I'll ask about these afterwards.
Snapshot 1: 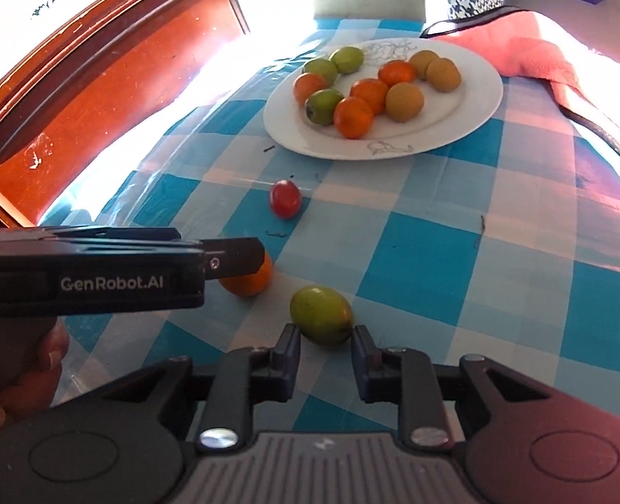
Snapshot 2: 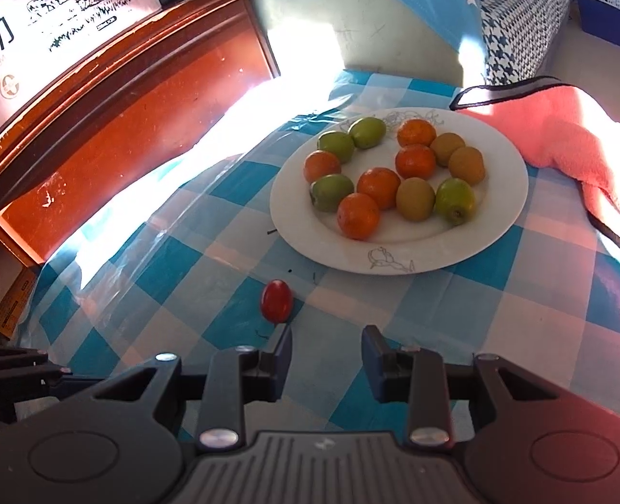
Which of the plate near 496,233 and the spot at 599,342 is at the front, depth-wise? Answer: The spot at 599,342.
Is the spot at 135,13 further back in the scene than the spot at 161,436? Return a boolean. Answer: True
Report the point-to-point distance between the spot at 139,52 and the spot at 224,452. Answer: 42.2 centimetres.
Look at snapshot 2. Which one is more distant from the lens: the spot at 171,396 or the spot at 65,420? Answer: The spot at 171,396.
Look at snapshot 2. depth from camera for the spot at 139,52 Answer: 33.0 centimetres.
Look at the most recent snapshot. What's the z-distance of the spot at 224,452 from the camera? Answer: 5.5 centimetres.
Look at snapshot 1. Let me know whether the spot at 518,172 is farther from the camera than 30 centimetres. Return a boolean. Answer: False
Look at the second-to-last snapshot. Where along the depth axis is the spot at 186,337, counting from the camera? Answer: 21.1 centimetres.
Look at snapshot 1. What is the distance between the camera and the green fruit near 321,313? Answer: 14.5 centimetres.
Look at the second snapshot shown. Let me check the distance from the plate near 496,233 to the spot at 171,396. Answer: 20.1 centimetres.
